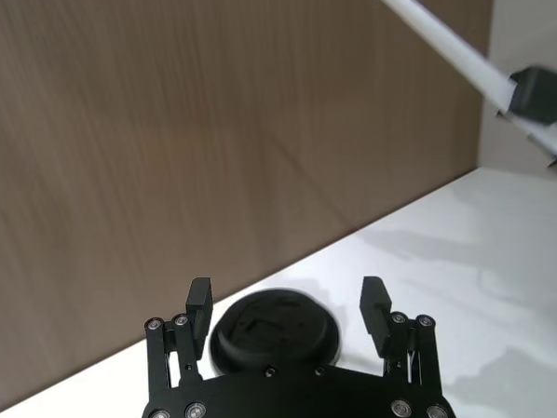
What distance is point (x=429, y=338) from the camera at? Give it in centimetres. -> Somewhere near 13.4 cm.
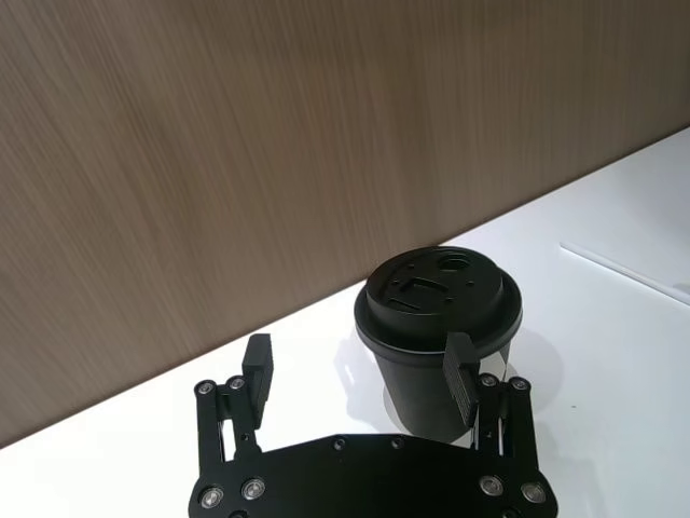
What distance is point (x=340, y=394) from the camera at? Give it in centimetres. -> Somewhere near 33.6 cm.
